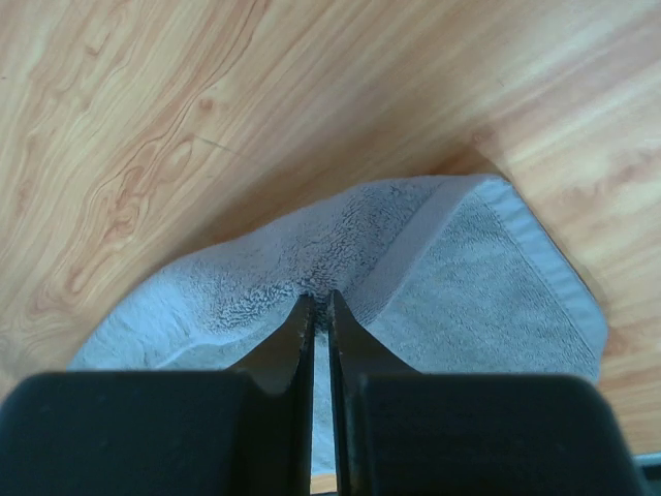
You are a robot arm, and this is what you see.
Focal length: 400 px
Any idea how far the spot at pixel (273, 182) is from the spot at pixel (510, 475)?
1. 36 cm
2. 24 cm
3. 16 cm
2. 24 cm
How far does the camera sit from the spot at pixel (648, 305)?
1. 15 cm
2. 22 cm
2. 22 cm
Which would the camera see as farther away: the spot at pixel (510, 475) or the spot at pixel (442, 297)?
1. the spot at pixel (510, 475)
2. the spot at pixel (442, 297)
2. the spot at pixel (442, 297)
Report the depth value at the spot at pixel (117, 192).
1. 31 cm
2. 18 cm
1. 31 cm
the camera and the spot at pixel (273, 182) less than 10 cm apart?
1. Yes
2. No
2. No
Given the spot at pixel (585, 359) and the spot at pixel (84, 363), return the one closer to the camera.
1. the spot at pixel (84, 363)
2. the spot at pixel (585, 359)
2. the spot at pixel (585, 359)
